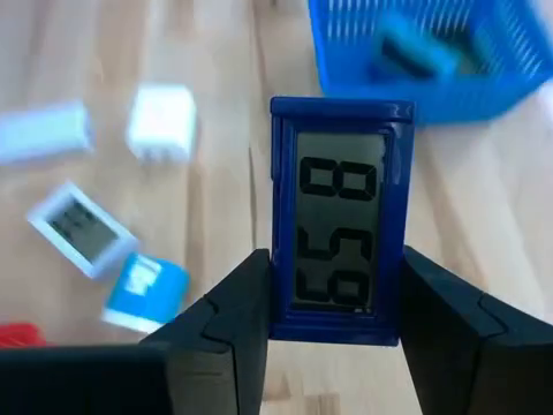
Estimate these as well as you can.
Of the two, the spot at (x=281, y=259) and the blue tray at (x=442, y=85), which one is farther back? blue tray at (x=442, y=85)
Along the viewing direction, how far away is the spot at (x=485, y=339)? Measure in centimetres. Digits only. 5.7
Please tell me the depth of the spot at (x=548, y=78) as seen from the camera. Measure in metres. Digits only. 0.219
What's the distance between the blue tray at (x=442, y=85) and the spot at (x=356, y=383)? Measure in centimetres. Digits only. 18.5
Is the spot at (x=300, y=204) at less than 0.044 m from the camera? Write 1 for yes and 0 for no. 0
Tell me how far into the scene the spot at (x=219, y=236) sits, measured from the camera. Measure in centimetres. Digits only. 25.5
